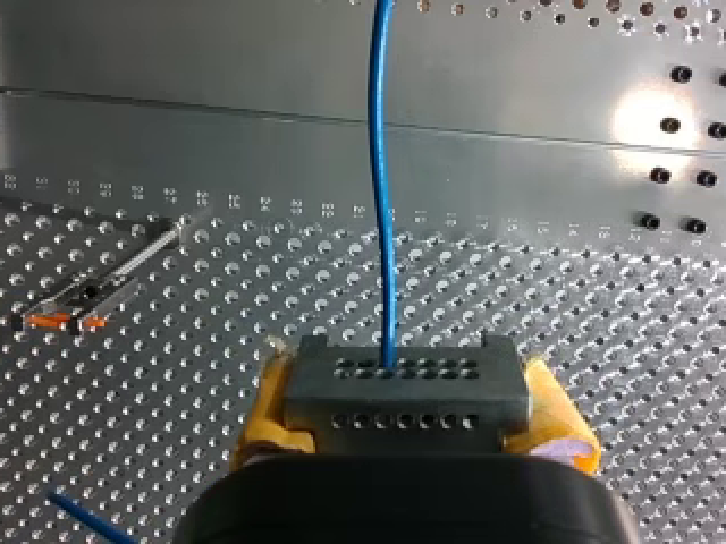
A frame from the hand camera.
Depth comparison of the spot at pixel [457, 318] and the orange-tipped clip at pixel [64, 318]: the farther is the spot at pixel [457, 318].
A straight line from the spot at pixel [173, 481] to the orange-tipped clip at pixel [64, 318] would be 9.6 in long.
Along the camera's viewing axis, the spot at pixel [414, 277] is 17.8 in out.
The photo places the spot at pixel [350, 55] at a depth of 16.3 in.
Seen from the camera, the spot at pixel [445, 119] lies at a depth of 16.6 in.
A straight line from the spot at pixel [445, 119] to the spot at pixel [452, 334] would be 5.6 in long.
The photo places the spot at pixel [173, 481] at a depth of 19.8 in.
